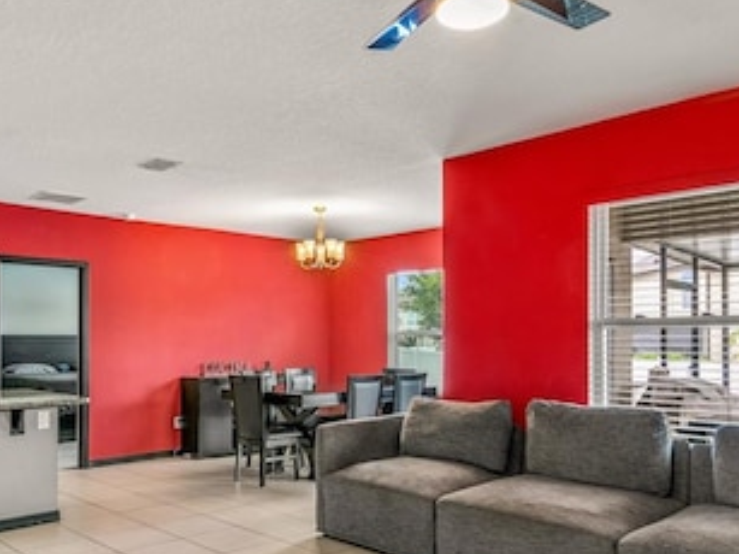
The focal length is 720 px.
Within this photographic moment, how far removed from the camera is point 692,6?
298 centimetres

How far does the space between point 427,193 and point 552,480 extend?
10.2ft

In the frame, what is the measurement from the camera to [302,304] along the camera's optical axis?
897 cm

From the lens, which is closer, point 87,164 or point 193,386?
point 87,164

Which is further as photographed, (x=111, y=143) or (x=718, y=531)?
(x=111, y=143)

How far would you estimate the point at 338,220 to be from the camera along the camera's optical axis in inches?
302

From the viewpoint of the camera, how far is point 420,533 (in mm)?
3922

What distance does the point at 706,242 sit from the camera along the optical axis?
4.07 meters

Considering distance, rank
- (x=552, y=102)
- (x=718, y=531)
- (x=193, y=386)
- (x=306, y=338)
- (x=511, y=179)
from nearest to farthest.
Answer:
(x=718, y=531), (x=552, y=102), (x=511, y=179), (x=193, y=386), (x=306, y=338)

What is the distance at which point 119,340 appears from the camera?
7.04 meters

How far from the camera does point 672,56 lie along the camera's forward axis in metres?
3.48

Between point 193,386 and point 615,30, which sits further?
point 193,386

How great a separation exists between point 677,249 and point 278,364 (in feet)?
17.7

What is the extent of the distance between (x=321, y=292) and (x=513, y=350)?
15.9 ft

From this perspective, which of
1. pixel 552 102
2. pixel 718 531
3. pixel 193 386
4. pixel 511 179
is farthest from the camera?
pixel 193 386

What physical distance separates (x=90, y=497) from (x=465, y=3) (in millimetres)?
4877

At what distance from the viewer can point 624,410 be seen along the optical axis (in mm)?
3930

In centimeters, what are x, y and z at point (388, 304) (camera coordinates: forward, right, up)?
(872, 20, -35)

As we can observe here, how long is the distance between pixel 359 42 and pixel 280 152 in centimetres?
184

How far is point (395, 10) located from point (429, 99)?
106cm

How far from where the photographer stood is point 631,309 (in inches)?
169

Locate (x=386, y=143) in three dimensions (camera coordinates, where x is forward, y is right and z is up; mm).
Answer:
(4763, 90, 857)

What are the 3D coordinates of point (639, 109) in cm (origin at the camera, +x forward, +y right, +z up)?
(422, 148, 91)
